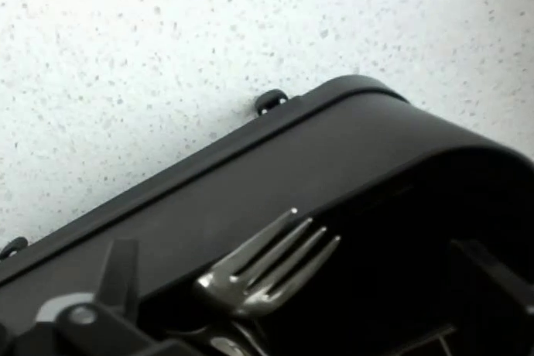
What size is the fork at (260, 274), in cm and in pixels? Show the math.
Physical size ~ 4.2 cm
Edges: (219, 306), (324, 227)
Size in pixels = sqrt((324 - 219)**2 + (306 - 227)**2) = 131 px
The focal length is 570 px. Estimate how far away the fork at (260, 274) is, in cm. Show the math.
Depth = focal length * physical size / size in pixels = 570 * 4.2 / 131 = 18.3 cm
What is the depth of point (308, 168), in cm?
21.0
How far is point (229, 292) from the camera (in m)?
0.181
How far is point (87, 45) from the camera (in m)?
0.342
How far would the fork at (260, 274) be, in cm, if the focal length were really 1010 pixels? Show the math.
Depth = focal length * physical size / size in pixels = 1010 * 4.2 / 131 = 32.4 cm
